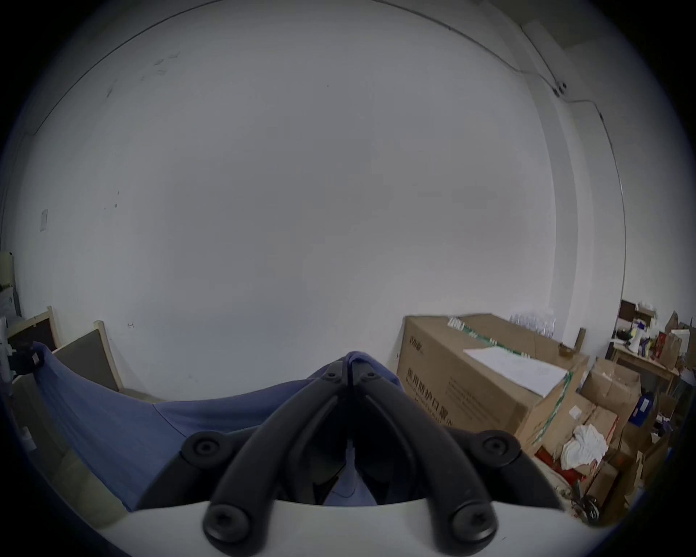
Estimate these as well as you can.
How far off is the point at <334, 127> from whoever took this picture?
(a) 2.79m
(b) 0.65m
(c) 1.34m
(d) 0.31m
b
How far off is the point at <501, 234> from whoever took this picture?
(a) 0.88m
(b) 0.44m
a
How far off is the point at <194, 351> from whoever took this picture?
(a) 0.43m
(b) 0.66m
b
